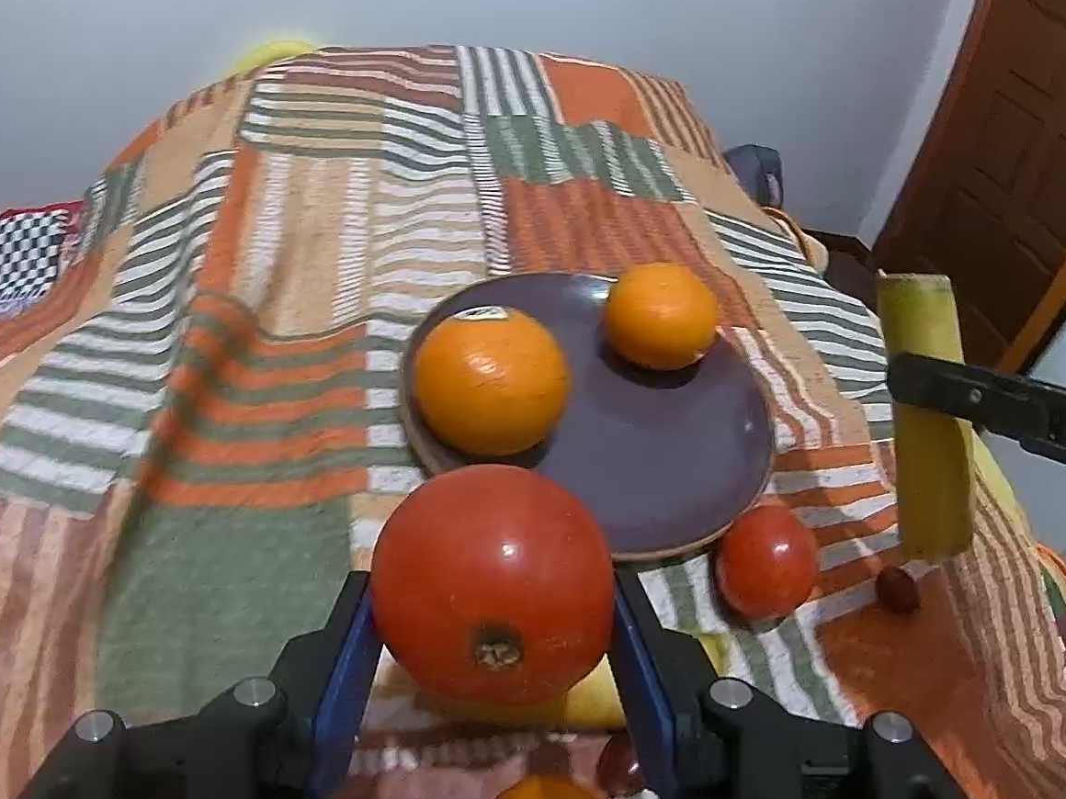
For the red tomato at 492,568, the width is 4.5 centimeters.
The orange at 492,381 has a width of 6.5 centimeters.
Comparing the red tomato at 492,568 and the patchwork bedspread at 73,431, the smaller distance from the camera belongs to the red tomato.
